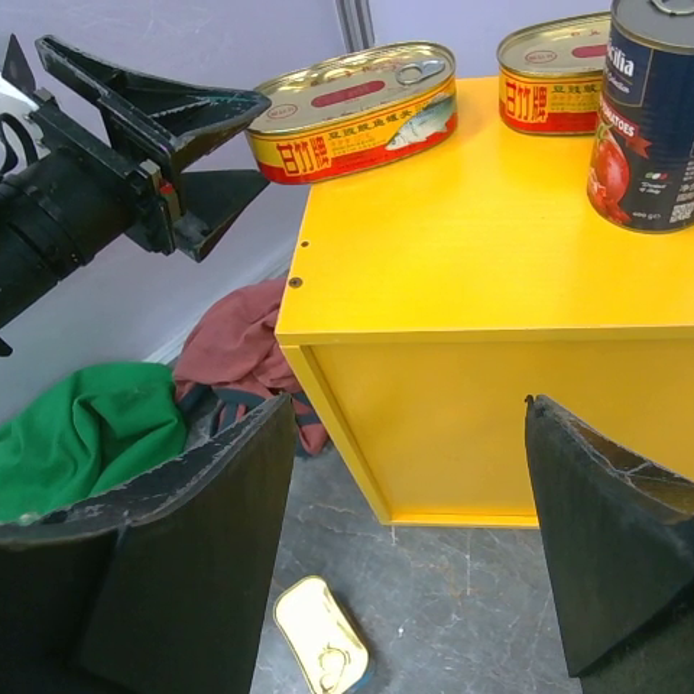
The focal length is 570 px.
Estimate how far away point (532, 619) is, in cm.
52.8
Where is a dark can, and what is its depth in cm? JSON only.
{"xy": [681, 109], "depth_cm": 25.6}
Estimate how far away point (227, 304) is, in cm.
70.2
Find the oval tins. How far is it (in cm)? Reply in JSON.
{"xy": [357, 109], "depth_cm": 35.4}
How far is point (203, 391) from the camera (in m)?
0.68
